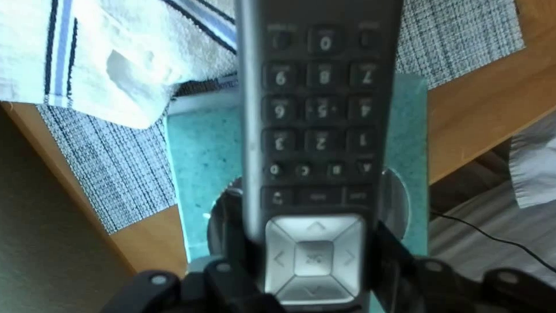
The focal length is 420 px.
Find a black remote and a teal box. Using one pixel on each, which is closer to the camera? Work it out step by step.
Black remote: at (318, 26), depth ≈ 11.7 cm
Teal box: at (203, 119), depth ≈ 16.4 cm
Depths: 11.7 < 16.4
Closer to the camera: black remote
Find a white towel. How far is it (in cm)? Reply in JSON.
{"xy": [134, 37], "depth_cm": 24.6}
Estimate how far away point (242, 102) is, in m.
0.127
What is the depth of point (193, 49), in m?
0.250
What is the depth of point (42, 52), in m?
0.262
